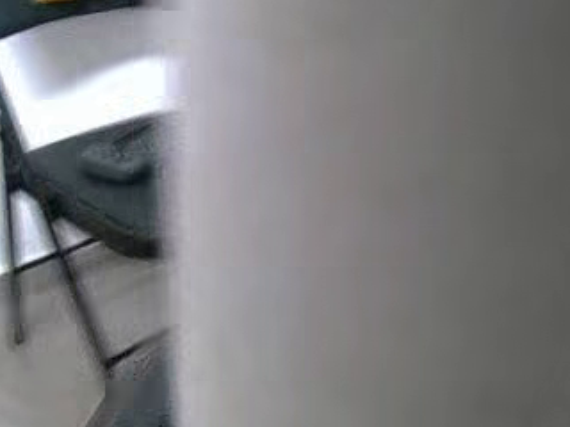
Find the distance between the leg at (501, 241) and the camera. Answer: The camera is 0.043 metres from the leg at (501, 241).
Camera-to-surface at (319, 22) range? Answer: Approximately 0.042 metres.
the depth at the surface at (319, 305)? Answer: 0.047 metres from the camera.
The surface at (337, 8) is less than 0.03 metres from camera, true? Answer: No.
I'd like to know the distance between the leg at (501, 241) and the surface at (339, 95). Answer: My estimate is 0.013 metres.
Where along the depth axis is the surface at (353, 299), counting from the camera? Answer: I'd say 0.047 metres.
Let me know the depth of the surface at (465, 257). Answer: I'd estimate 0.044 metres.
